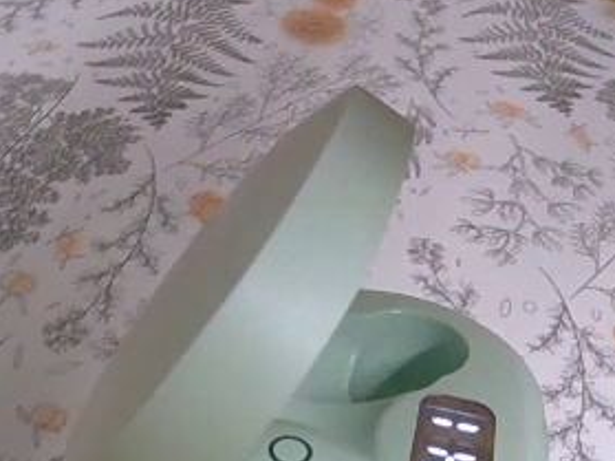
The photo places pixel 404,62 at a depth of 514 millimeters.
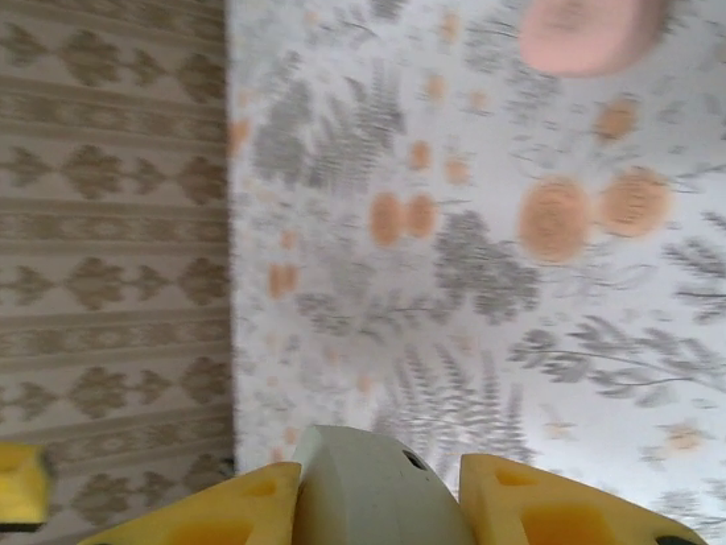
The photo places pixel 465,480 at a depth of 90 millimeters.
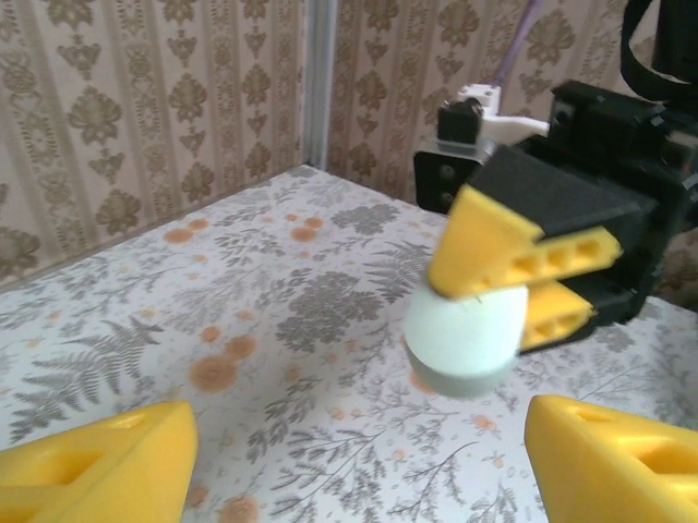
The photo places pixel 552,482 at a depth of 78 millimeters.
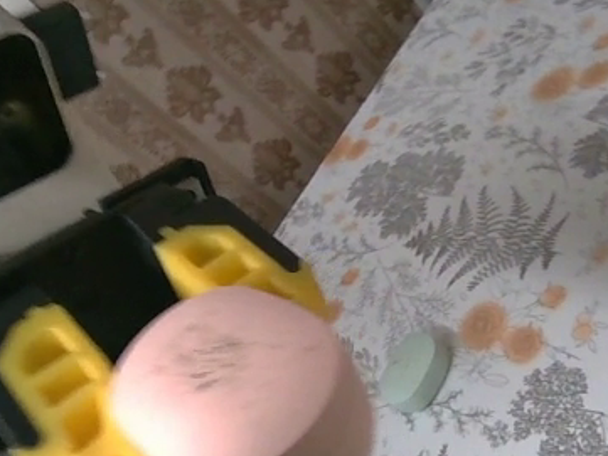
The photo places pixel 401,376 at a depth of 474 millimeters.
